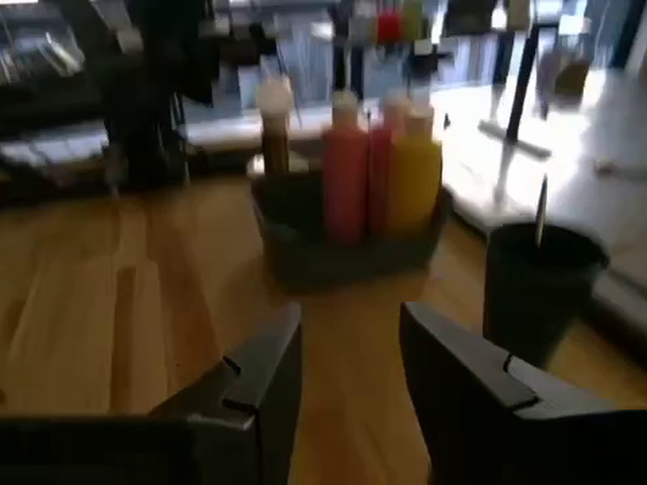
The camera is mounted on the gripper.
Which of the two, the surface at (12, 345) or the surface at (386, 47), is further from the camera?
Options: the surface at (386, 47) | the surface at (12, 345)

the surface at (386, 47)

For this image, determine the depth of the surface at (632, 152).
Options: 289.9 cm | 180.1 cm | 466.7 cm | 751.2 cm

289.9 cm

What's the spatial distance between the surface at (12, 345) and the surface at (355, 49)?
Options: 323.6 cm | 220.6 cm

220.6 cm

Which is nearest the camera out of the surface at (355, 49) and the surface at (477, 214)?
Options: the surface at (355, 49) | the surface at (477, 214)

the surface at (477, 214)

